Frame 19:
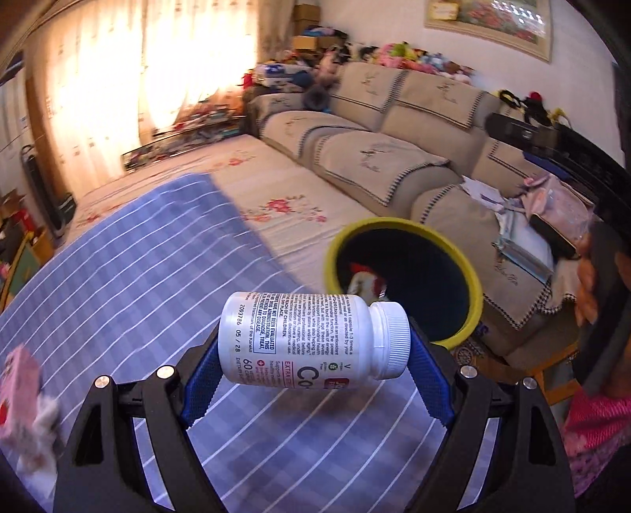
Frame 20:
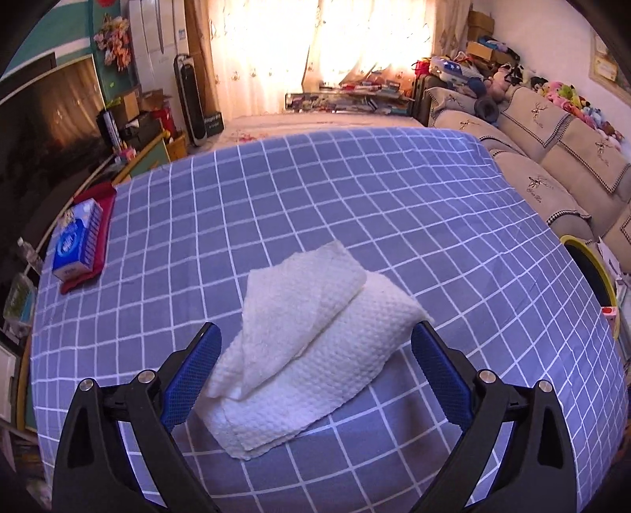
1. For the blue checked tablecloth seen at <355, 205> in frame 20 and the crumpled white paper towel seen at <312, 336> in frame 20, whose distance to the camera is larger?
the blue checked tablecloth
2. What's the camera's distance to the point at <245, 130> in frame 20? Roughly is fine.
1.73 m
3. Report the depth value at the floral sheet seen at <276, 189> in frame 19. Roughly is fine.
1.35 m
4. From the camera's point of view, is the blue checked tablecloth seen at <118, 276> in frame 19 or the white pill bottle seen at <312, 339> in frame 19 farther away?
the blue checked tablecloth
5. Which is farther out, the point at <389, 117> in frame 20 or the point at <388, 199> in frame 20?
the point at <389, 117> in frame 20
